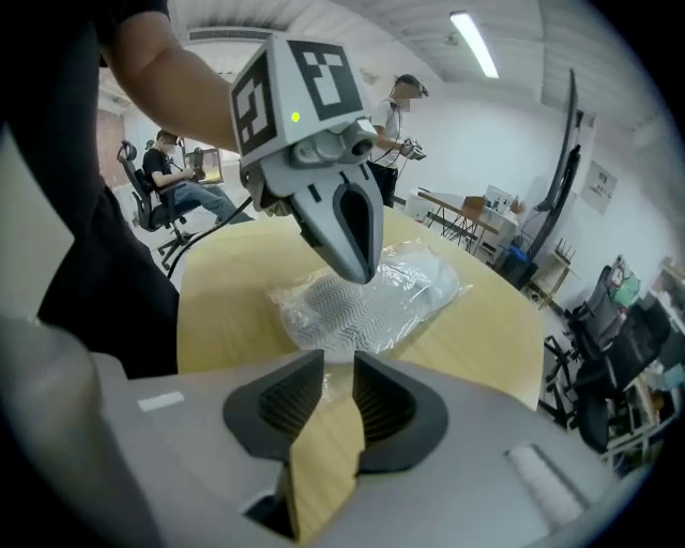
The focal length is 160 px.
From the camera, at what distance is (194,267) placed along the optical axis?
21.5 cm

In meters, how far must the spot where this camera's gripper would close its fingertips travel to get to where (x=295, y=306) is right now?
0.076

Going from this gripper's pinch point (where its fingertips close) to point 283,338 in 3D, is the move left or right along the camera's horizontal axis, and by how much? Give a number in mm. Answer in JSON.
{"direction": "left", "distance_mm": 54}

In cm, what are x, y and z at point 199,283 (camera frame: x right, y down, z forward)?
(-20.9, 1.7, 19.3)

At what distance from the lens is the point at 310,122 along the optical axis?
7.0 cm

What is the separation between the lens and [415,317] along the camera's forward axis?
17.5 cm

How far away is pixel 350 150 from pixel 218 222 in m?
2.559

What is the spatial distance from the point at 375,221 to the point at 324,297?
0.093m

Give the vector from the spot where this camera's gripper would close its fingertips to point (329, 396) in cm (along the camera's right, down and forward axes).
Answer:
(-0.4, 5.7, 1.5)

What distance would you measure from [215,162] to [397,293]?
5095 millimetres

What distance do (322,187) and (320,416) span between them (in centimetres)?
18.3

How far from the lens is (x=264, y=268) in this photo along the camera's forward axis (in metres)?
0.236

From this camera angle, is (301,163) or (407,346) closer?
(301,163)

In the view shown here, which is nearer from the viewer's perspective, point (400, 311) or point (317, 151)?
point (317, 151)

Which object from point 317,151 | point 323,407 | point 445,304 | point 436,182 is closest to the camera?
point 317,151

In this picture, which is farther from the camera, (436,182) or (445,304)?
(436,182)

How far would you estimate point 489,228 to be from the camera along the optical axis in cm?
75.2

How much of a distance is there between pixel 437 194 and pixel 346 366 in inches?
57.84

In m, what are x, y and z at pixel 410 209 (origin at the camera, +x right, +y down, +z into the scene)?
(1.269, -1.144, 2.719)

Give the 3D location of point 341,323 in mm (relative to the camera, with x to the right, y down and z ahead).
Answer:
(1, 52, 157)

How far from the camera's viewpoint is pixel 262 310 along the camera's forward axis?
18.0cm

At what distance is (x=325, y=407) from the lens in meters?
0.114

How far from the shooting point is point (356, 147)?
0.336 feet

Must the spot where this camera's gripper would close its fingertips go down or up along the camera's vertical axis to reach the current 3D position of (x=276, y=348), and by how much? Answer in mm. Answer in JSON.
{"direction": "down", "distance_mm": 25}

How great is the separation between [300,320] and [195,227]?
8.456ft

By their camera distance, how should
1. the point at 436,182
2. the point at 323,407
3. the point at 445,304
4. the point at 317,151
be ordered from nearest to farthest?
the point at 317,151 → the point at 323,407 → the point at 445,304 → the point at 436,182

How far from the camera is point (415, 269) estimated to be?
0.763 feet
